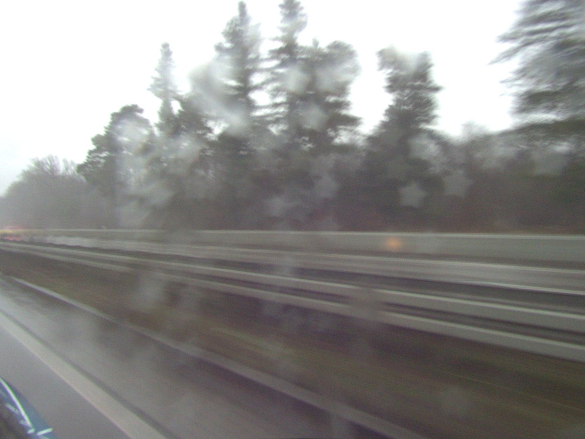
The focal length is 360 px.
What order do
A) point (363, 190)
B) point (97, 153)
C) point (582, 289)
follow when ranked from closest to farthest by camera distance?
point (582, 289) → point (363, 190) → point (97, 153)

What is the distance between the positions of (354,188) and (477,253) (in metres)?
30.0

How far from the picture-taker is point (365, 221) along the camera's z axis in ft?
12.4

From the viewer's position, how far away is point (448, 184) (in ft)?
106

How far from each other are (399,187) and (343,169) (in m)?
5.01

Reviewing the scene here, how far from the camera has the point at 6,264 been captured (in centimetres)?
1291

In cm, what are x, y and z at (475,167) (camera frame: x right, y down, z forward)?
(1543, -424, 3013)

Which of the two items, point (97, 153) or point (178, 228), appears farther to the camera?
point (97, 153)

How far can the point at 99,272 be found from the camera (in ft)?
34.8

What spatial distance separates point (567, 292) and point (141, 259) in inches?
270

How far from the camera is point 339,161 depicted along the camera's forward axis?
105 ft

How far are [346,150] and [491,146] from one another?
11419 millimetres

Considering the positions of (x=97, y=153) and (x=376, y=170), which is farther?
(x=97, y=153)

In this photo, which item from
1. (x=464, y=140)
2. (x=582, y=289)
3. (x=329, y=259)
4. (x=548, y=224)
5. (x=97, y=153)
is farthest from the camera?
(x=97, y=153)

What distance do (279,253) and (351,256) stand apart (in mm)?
1062

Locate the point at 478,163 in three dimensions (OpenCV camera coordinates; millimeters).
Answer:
(15653, -4549, 30064)

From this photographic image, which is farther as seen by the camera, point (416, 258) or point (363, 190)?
point (363, 190)

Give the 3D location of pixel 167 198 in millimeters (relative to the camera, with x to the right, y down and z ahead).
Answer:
(-19715, -3212, 58266)

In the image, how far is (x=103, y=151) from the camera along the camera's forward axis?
242ft

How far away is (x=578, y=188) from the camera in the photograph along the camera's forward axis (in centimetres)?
2163

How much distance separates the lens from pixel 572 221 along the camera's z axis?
2602mm

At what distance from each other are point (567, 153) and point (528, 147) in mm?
2832

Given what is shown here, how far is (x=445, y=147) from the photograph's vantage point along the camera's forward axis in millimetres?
32260
